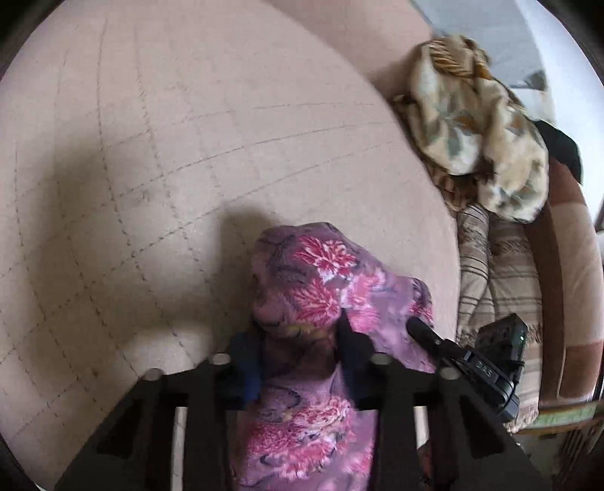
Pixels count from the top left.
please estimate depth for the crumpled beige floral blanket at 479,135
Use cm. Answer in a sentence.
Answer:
The scene depth at the crumpled beige floral blanket at 479,135 is 31.6 centimeters.
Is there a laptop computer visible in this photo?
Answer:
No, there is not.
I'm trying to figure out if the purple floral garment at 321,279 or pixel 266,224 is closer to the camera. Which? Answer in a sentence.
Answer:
For the purple floral garment at 321,279 versus pixel 266,224, closer to the camera is the purple floral garment at 321,279.
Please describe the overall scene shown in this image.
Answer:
A black gripper is positioned over a purple fabric item with pink flowers, which rests on a pale, stitched surface. At the right side, a crumpled cream and brown patterned cloth and other brown and striped fabrics are visible. The view is curved, as though taken through a wide-angle lens.
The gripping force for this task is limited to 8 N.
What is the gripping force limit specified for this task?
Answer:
The gripping force limit is 8 N.
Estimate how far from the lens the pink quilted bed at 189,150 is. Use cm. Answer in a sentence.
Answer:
The distance from the camera to the pink quilted bed at 189,150 is 12.2 centimeters.
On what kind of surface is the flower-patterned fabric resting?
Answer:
A pale pinkish-beige quilted surface.
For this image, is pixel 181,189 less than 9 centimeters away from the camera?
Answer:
No
